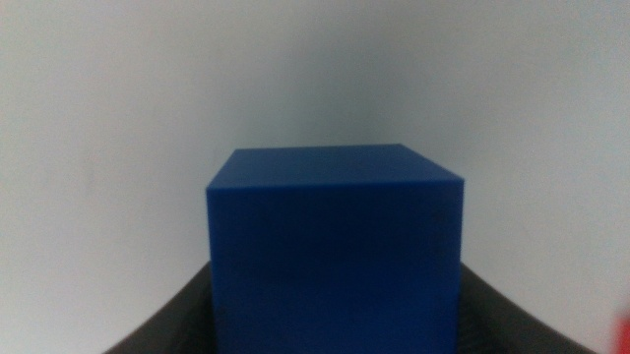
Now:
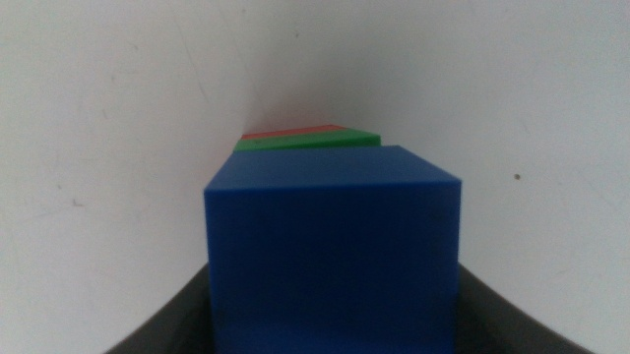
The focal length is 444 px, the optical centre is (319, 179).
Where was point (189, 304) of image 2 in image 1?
on the gripper
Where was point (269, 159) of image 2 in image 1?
moved
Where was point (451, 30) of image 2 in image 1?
out of view
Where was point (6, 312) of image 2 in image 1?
out of view
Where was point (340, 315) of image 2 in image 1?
moved
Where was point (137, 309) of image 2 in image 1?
out of view
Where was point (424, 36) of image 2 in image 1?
out of view
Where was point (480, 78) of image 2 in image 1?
out of view
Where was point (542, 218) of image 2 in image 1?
out of view
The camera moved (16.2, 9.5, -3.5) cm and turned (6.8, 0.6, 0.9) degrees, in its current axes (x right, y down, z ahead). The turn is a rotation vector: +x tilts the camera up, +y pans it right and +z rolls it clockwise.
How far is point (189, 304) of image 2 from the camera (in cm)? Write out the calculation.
Same point in image 1: it moves with the camera, so can't triangulate
Estimated depth ≈ 9.2 cm
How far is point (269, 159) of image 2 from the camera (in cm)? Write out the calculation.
Same point in image 1: it moved, so can't triangulate
Estimated depth ≈ 13.7 cm
